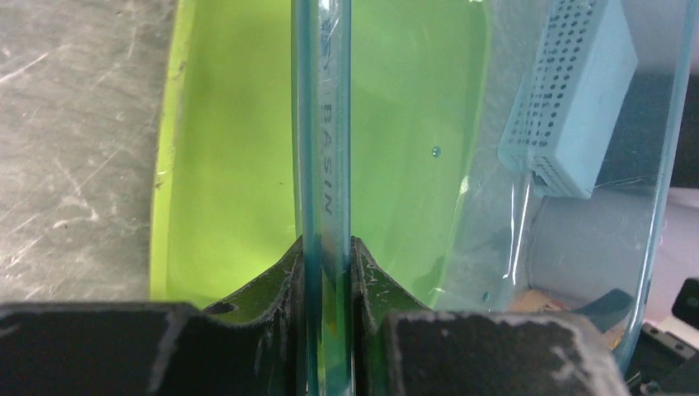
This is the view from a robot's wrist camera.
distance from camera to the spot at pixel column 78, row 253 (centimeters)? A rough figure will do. 24 centimeters
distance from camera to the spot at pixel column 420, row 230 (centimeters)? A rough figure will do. 46 centimeters
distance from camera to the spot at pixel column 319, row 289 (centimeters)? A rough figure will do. 12 centimeters
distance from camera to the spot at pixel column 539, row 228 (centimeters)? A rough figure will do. 67 centimeters
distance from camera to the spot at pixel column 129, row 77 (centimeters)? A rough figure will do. 24 centimeters
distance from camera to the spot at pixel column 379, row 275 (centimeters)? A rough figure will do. 10 centimeters
